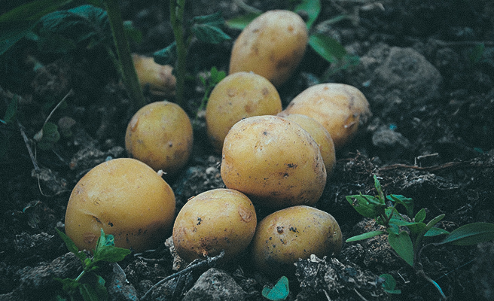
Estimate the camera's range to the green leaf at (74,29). It's about 368 millimetres away.
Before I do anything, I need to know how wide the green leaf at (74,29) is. Something like 30 millimetres.
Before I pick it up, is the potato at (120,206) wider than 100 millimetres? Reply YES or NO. NO.
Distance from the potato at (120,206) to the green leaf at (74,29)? Estimated: 163 millimetres.
